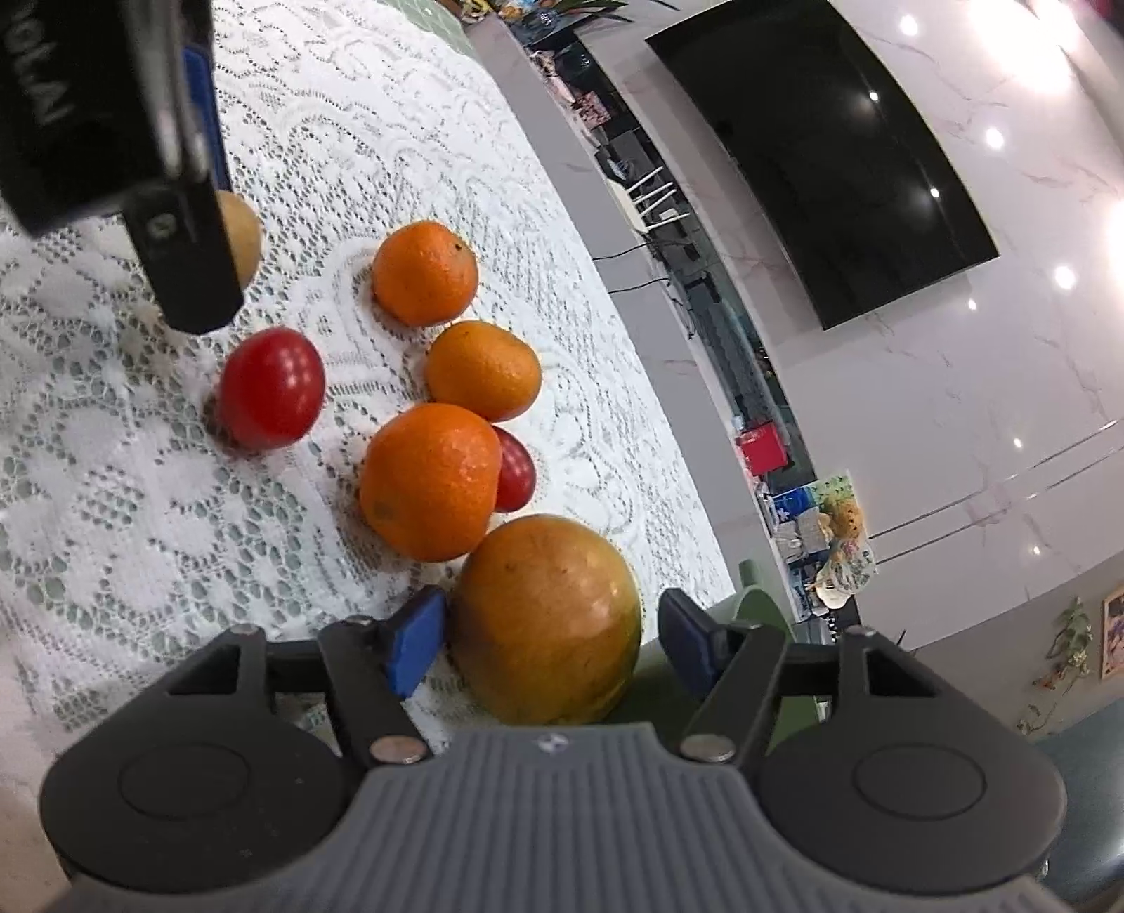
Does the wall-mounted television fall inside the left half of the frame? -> no
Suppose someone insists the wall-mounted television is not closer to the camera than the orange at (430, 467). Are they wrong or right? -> right
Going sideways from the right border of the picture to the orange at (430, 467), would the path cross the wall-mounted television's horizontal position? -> yes
